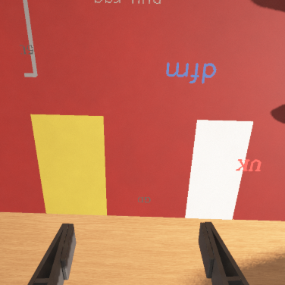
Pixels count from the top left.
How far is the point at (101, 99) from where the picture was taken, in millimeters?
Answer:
Roughly 255 millimeters
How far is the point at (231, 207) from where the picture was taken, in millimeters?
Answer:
Roughly 304 millimeters
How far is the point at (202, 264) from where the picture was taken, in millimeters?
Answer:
Roughly 1242 millimeters
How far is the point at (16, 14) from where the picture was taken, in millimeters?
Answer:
Roughly 226 millimeters
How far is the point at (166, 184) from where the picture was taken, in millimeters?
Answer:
Roughly 292 millimeters
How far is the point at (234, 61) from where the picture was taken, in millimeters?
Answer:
Roughly 241 millimeters
